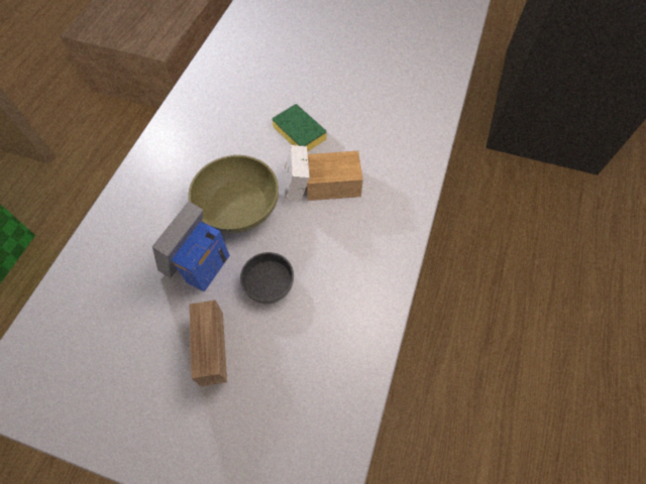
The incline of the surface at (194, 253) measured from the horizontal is 1°.
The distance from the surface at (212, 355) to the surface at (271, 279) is 16 cm.
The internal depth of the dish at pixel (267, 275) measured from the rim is 2 cm.
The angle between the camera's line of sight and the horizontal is 61°.
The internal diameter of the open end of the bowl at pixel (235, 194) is 14 cm.
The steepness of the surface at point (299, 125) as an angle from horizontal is 0°.
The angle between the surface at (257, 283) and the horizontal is 0°.
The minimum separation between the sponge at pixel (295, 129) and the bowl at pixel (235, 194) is 8 cm.
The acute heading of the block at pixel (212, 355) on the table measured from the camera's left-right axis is 81°.
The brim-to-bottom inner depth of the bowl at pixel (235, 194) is 4 cm.
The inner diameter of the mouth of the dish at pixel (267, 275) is 8 cm.
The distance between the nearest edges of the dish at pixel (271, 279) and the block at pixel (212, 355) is 4 cm.
